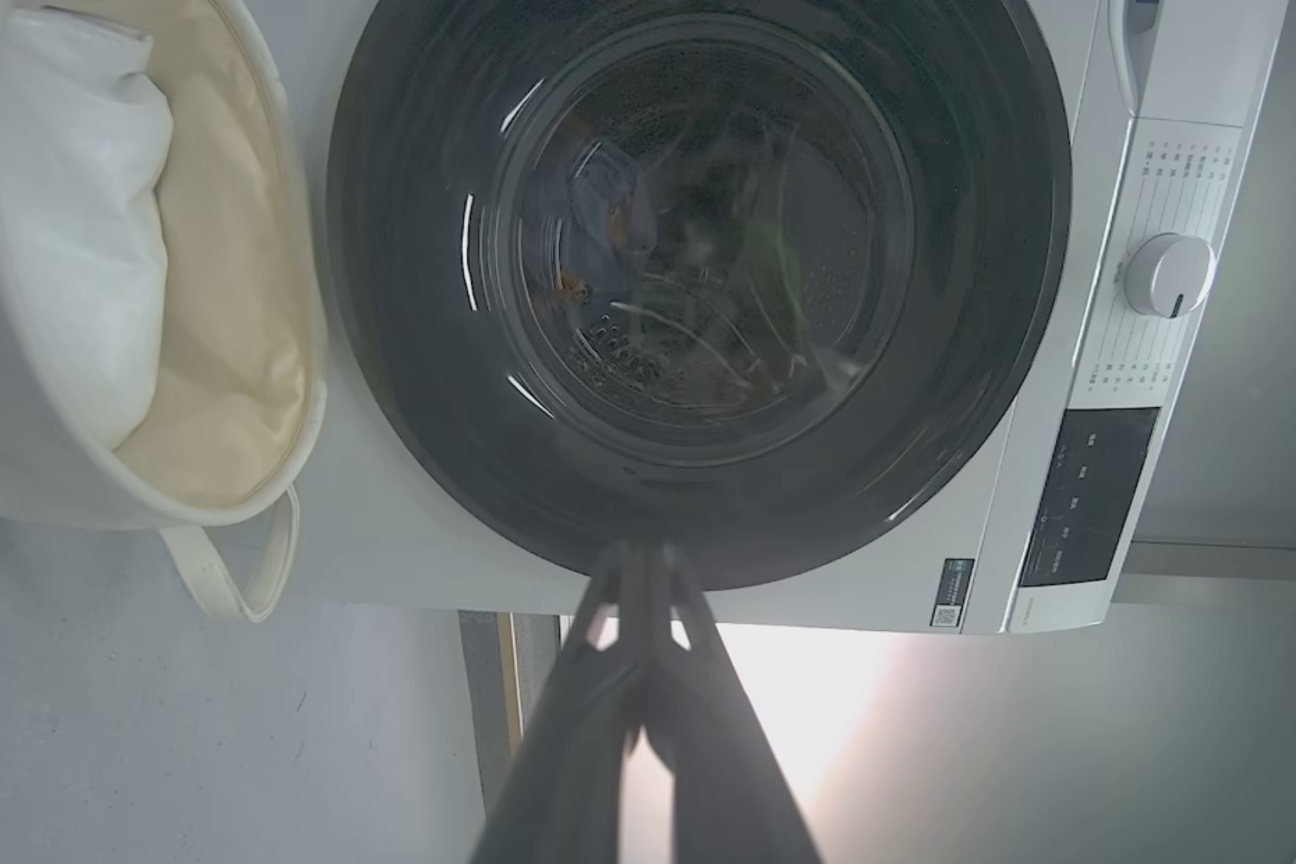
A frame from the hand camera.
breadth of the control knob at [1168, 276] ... 0.057 m
